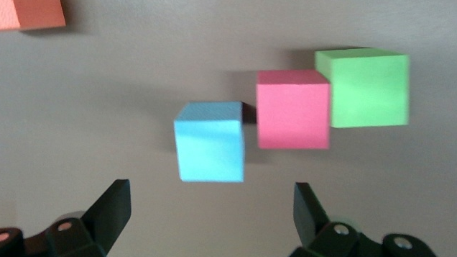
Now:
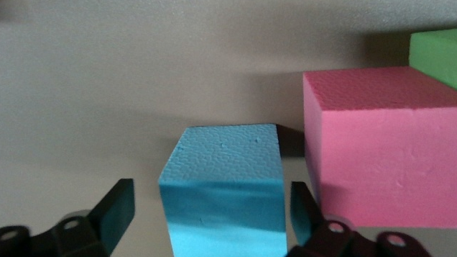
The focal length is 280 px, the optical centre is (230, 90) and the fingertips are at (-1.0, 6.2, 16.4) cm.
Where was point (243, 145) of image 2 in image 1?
[221, 109]
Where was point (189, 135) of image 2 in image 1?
[190, 106]
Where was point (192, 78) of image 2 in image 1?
[194, 72]
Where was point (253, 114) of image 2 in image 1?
[228, 95]
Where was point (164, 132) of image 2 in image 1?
[175, 104]
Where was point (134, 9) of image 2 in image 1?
[161, 30]
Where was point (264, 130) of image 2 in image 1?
[234, 103]
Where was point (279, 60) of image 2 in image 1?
[244, 63]
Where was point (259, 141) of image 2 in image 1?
[230, 108]
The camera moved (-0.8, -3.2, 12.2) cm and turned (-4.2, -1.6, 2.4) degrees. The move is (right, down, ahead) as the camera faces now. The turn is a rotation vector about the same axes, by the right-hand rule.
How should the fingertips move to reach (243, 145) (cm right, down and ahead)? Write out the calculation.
In image 1: (221, 109)
Lens distortion: small
With the camera's turn undone = (221, 109) rotated by (4.2, 1.6, -2.4) degrees = (229, 89)
Parallax in y = 89 - 145 = -56 px
Pixels from centre = 89 - 90 = -1 px
Depth = (focal length × move down - pixels from centre × move ahead) / parallax = (280 × (-3.2) - (-1) × 12.2) / (-56) = (-896 - (-12.2)) / (-56) = -883.8 / (-56) = 15.8 cm
Right of the camera = (x - centre x) × depth / focal length = (243 - 230) × 15.8 / 280 = 0.7 cm
Down from the camera = (y - centre y) × depth / focal length = (145 - 90) × 15.8 / 280 = 3.1 cm
Offset = (right, down, depth) - fingertips = (0.7, 3.1, 15.8) - (-1.0, 6.2, 16.4) = (1.7, -3.1, -0.6) cm
If I closed now, would that point be between the fingertips? no
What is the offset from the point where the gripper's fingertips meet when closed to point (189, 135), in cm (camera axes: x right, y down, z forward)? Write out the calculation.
In image 1: (190, 106)
Lens distortion: small
With the camera's turn undone = (190, 106) rotated by (4.2, 1.6, -2.4) degrees = (198, 87)
Parallax in y = 87 - 135 = -48 px
Pixels from centre = 87 - 90 = -3 px
Depth = (focal length × move down - pixels from centre × move ahead) / parallax = (280 × (-3.2) - (-3) × 12.2) / (-48) = (-896 - (-36.6)) / (-48) = -859.4 / (-48) = 17.9 cm
Right of the camera = (x - centre x) × depth / focal length = (189 - 230) × 17.9 / 280 = -2.6 cm
Down from the camera = (y - centre y) × depth / focal length = (135 - 90) × 17.9 / 280 = 2.9 cm
Offset = (right, down, depth) - fingertips = (-2.6, 2.9, 17.9) - (-1.0, 6.2, 16.4) = (-1.6, -3.3, 1.5) cm
If I closed now, would that point be between the fingertips? no
